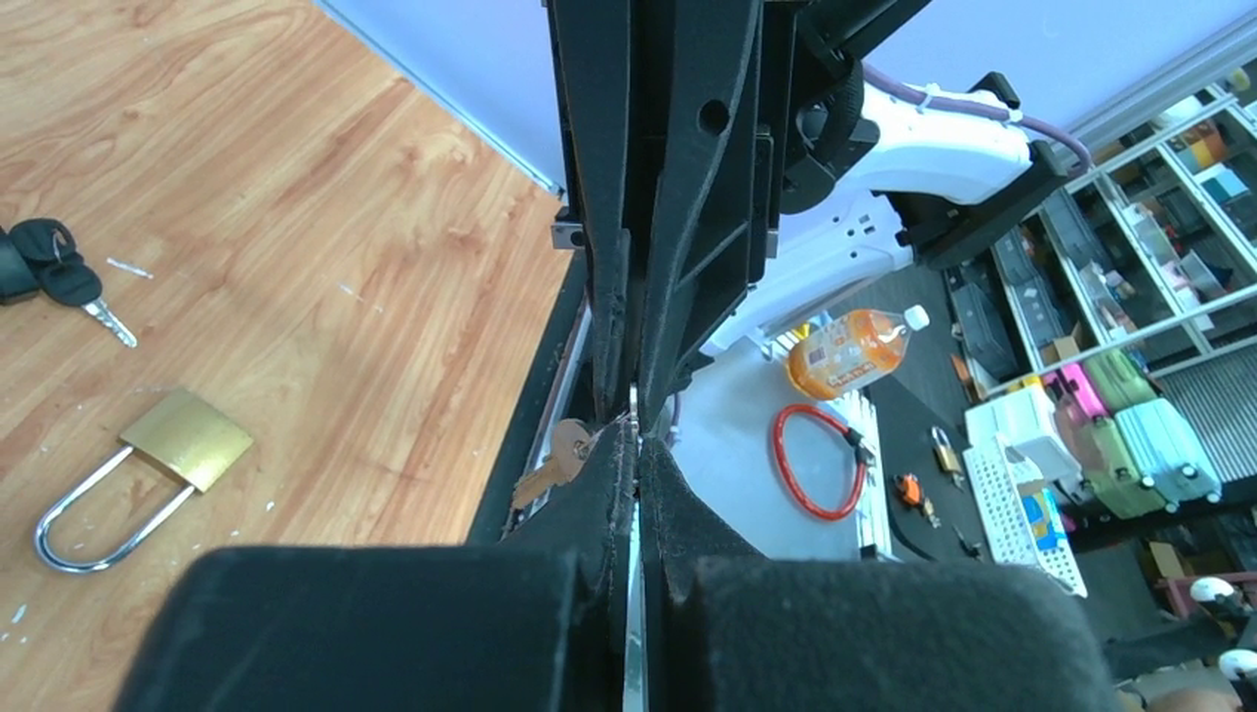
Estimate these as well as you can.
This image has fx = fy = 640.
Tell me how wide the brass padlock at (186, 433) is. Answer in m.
0.048

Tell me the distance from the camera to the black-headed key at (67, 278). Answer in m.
0.393

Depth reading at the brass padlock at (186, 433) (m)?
0.393

